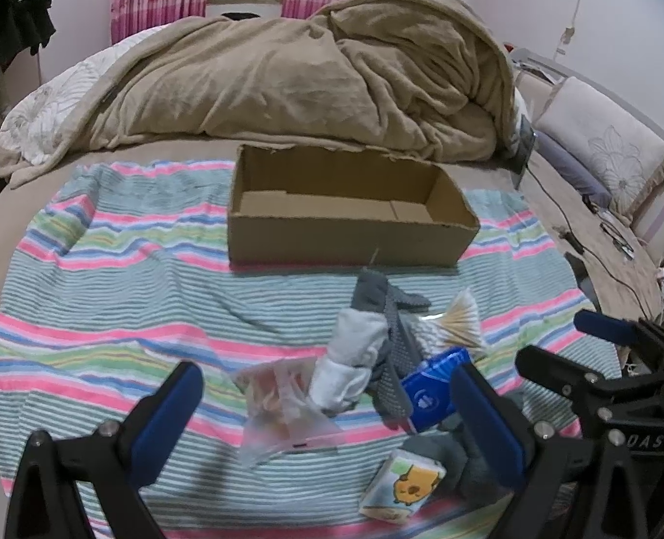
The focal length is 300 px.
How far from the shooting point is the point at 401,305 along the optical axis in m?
0.27

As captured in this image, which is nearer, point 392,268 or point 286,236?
point 286,236

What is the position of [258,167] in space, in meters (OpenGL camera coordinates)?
(-0.085, 0.119, -0.327)

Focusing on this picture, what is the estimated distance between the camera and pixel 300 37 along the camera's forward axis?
22.57 inches

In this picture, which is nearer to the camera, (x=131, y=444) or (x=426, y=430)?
(x=131, y=444)

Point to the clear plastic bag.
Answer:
(278, 406)

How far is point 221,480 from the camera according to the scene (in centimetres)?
14.9

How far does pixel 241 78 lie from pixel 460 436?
1.981 feet

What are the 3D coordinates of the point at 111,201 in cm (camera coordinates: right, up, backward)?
(-29.0, 9.4, -30.9)

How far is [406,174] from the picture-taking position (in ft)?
1.19

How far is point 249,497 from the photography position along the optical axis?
152 mm

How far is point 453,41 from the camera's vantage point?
422 millimetres

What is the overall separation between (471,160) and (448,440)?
2.311 feet

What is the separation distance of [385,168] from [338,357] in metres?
0.25

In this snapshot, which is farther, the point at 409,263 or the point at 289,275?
the point at 409,263

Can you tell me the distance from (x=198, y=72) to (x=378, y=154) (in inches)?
15.22

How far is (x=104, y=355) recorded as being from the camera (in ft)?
0.55

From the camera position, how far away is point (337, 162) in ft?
1.12
